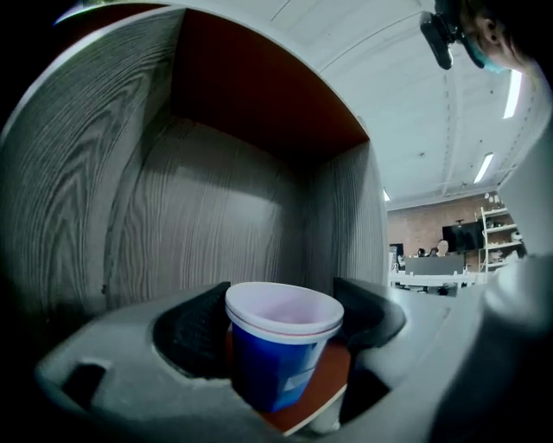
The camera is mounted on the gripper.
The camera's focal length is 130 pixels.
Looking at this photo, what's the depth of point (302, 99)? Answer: around 0.112 m
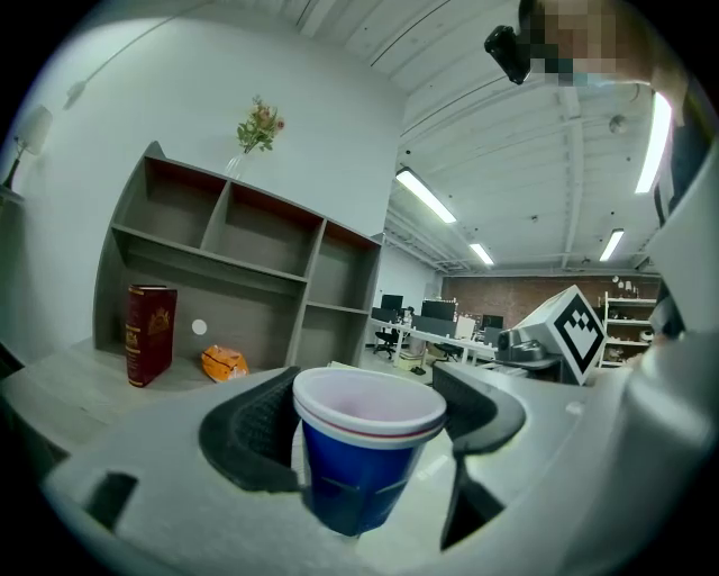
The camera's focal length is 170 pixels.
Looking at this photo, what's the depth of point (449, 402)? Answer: around 0.089 m
